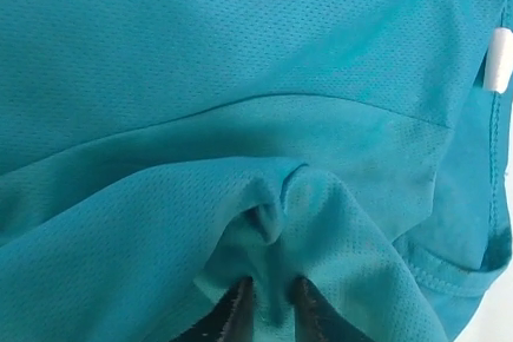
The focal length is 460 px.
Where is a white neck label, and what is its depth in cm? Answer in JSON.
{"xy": [500, 61], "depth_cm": 19.5}
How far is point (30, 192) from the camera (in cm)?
11.6
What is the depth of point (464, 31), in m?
0.17
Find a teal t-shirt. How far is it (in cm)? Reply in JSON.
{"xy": [130, 126], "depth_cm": 12.5}
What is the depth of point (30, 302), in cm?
11.1
